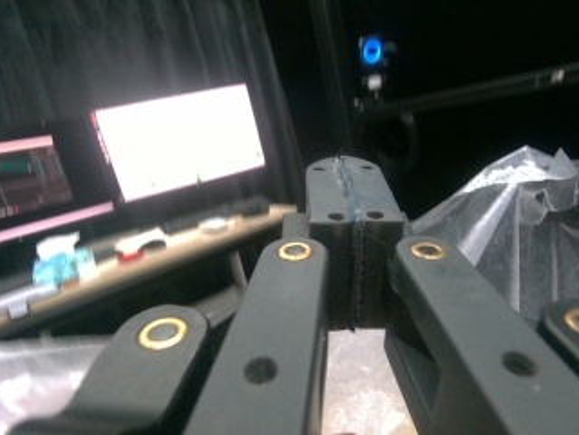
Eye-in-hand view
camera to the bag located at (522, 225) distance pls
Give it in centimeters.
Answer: 17 cm
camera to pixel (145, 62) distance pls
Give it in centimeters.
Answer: 183 cm
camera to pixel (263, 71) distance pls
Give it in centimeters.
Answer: 210 cm
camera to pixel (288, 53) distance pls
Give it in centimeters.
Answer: 147 cm
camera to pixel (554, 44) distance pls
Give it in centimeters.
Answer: 93 cm
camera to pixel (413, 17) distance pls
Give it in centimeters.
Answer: 120 cm
